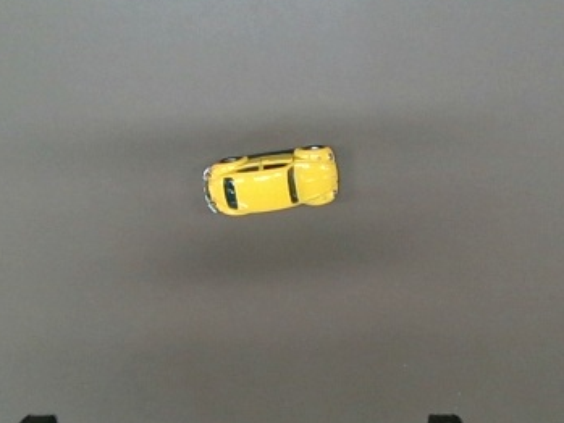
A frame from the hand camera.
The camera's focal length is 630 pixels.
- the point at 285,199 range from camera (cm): 49.8
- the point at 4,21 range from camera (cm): 48.9
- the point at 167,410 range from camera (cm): 59.3
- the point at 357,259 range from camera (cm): 55.0
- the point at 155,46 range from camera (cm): 49.6
